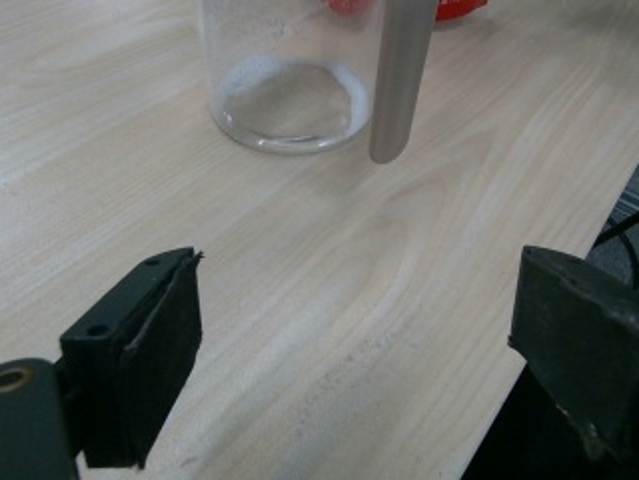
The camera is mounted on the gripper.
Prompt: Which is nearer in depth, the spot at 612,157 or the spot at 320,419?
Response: The spot at 320,419

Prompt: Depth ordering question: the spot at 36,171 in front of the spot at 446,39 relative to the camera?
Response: Yes

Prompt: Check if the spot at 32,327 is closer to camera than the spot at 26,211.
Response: Yes

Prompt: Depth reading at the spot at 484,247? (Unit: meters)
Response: 0.170 metres

